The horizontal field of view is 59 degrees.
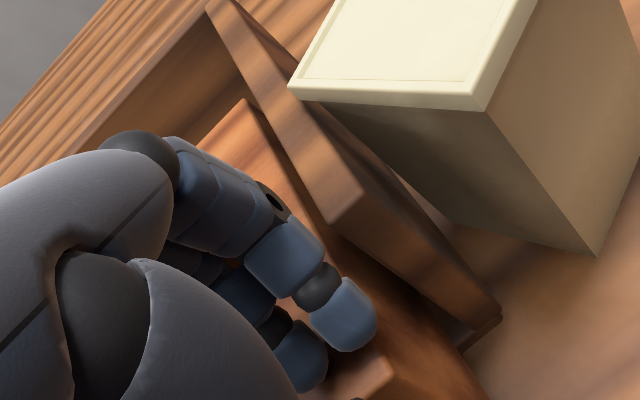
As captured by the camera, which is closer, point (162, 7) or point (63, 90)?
point (162, 7)

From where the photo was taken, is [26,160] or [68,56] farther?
[68,56]

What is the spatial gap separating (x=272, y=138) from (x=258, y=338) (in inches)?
7.04

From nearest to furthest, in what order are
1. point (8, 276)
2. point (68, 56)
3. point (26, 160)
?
1. point (8, 276)
2. point (26, 160)
3. point (68, 56)

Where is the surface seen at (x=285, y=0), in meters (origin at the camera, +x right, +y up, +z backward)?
(-0.032, 0.185, -0.521)

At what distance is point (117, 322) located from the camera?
0.223 ft

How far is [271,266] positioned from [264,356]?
6.4cm

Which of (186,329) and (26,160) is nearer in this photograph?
(186,329)

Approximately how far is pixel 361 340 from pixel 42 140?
77.3 cm

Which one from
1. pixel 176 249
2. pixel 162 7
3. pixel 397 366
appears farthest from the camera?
pixel 162 7

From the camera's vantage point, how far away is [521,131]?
17.1cm

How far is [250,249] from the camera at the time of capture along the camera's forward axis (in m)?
0.148

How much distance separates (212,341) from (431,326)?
0.548 feet

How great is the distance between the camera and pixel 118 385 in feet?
0.223

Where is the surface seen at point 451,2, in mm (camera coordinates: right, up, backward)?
(40, 60, -172)

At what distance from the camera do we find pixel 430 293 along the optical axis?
0.692 feet

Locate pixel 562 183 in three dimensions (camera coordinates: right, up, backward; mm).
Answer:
(84, 6, -195)

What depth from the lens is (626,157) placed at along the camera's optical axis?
0.743 feet

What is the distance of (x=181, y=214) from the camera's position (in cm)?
12.1

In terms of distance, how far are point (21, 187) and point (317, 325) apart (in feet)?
0.293

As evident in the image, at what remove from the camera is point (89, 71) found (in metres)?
0.816

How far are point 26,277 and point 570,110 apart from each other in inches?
6.95

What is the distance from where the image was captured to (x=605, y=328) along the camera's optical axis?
8.37 inches
